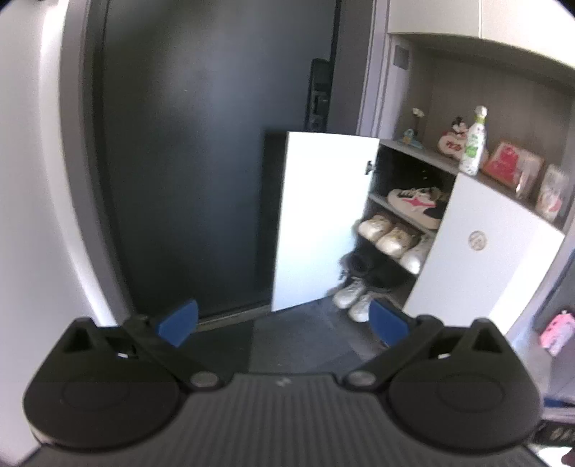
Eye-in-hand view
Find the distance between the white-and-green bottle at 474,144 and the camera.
Maybe 24.4 inches.

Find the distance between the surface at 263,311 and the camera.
Maybe 55.2 inches.

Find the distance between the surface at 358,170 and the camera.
Maybe 40.2 inches.

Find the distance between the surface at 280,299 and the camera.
Maybe 48.3 inches.

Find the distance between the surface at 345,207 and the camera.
Maybe 43.3 inches.

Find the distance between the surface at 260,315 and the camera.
Maybe 54.1 inches.

